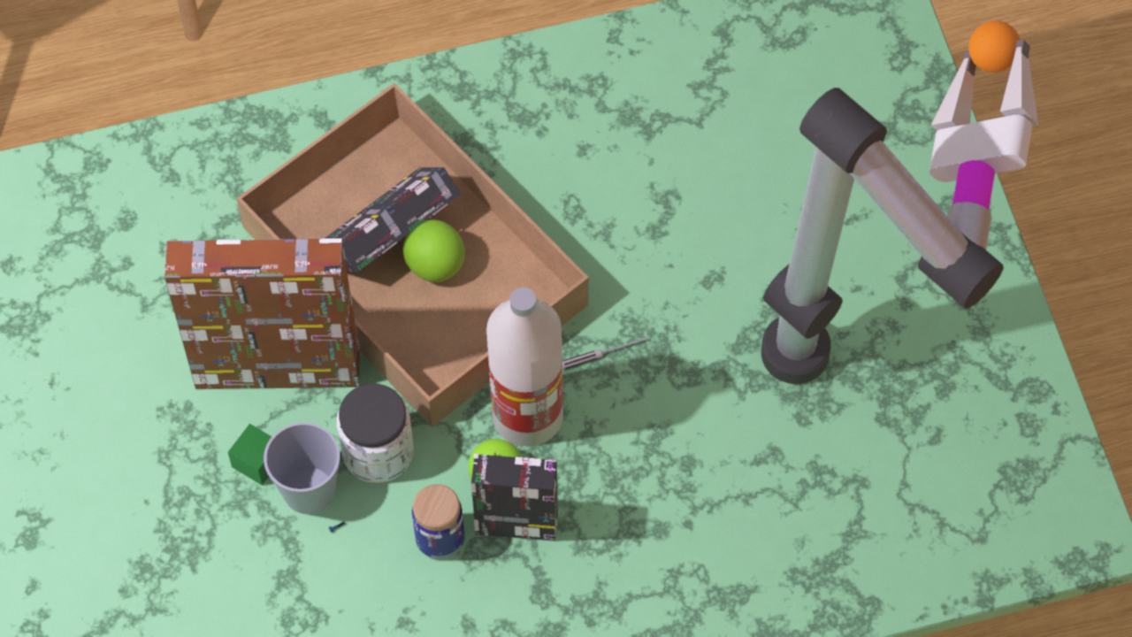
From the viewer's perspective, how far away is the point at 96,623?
11.389ft

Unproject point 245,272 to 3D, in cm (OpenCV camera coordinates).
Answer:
(-37.2, -5.3, 334.7)

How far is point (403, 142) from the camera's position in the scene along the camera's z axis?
377.2cm

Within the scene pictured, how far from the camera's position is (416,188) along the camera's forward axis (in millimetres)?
3632

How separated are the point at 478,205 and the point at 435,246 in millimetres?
137

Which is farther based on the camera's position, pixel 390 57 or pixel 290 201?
pixel 390 57

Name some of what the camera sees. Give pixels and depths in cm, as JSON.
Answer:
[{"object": "box", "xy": [515, 496], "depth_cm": 340.6}]

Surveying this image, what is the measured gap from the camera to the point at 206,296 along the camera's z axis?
339.1 centimetres

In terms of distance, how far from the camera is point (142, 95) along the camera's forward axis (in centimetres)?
453.2

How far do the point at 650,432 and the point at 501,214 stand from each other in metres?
0.353

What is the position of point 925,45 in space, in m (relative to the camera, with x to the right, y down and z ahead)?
(0.479, -0.363, 3.839)

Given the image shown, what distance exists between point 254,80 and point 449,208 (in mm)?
914

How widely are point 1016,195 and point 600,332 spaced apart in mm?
1046

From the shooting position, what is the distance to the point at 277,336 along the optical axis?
11.435 ft

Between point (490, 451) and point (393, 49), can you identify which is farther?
point (393, 49)

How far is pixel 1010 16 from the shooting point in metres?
4.589

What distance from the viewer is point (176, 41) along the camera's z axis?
4578mm

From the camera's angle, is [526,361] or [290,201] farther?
[290,201]
